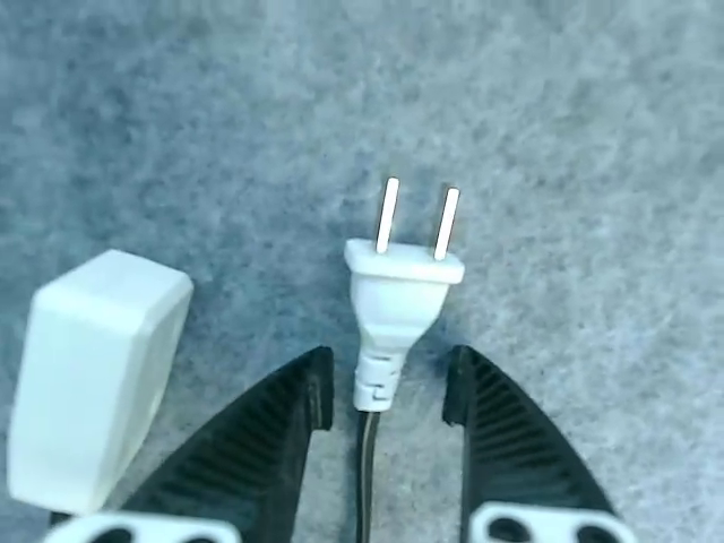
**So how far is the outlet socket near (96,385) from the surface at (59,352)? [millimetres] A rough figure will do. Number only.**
8

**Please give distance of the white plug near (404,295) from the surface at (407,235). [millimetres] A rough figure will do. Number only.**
15

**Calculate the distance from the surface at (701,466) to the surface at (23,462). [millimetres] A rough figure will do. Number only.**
148

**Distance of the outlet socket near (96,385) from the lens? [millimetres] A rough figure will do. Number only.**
91

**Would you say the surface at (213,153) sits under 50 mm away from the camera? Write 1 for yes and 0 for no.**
0

